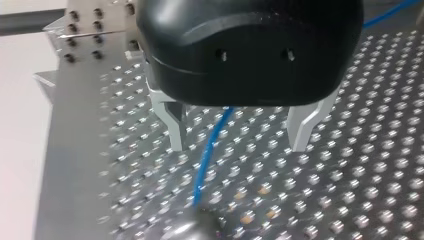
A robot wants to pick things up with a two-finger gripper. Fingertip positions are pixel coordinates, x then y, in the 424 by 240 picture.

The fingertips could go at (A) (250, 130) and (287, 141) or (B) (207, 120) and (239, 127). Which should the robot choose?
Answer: B

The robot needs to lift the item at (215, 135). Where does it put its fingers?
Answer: [[193, 140], [229, 152]]

